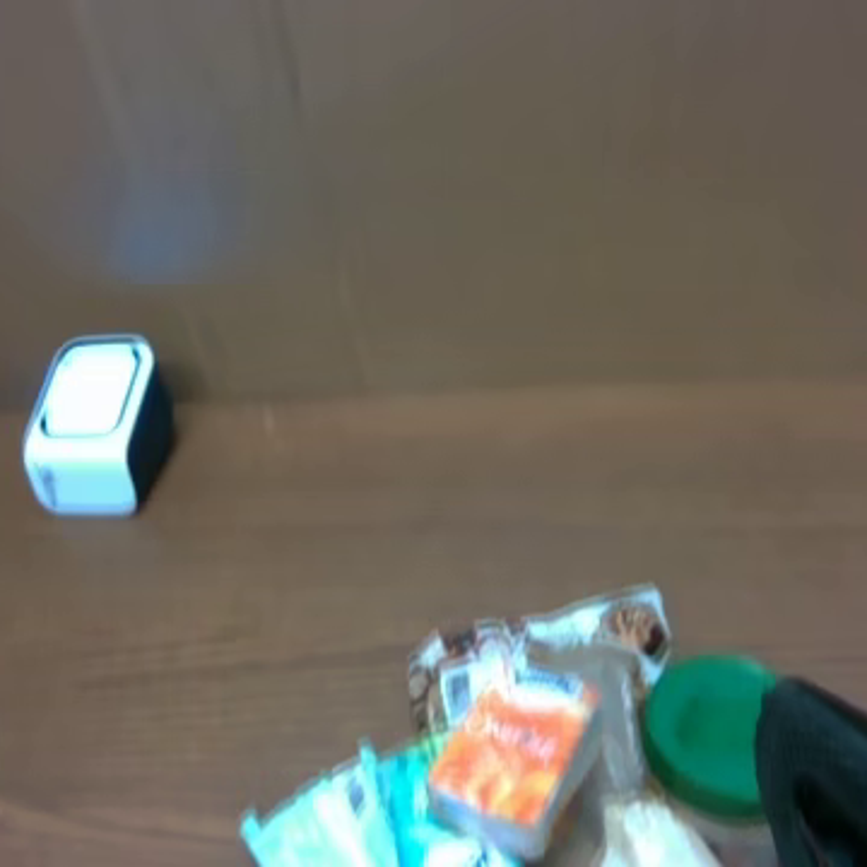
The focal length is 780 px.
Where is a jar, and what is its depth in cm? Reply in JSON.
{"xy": [709, 689], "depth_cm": 33.0}
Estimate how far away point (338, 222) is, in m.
0.596
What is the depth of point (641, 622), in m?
0.390
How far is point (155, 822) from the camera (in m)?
0.411
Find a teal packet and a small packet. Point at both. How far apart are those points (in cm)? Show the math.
Teal packet: at (403, 771), depth ≈ 35.2 cm
Small packet: at (521, 750), depth ≈ 32.0 cm
Offset in the image plane ≈ 5.3 cm
Depth offset = 35.2 − 32.0 = 3.2 cm
Total distance = √(offset in the image plane² + depth offset²) = √(5.3² + 3.2²) = 6.2 cm
